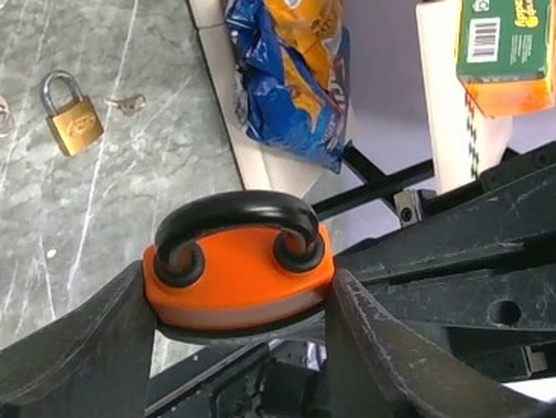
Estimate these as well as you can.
To fit around the orange padlock, the fingers should spread 4.2 cm.
